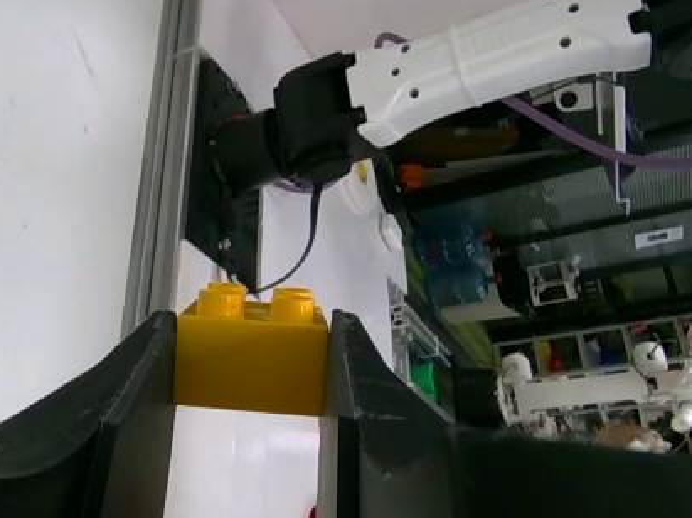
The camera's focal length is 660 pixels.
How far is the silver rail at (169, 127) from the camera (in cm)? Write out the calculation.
True size ≈ 3.6 cm
Edge pixels: (147, 125), (190, 129)
Apparent size = √((190 − 147)² + (129 − 125)²) = 43 px
Depth = focal length × true size / apparent size = 660 × 3.6 / 43 = 55.3 cm
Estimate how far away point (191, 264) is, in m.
0.51
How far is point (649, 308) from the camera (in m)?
4.58
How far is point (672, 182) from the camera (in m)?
4.03
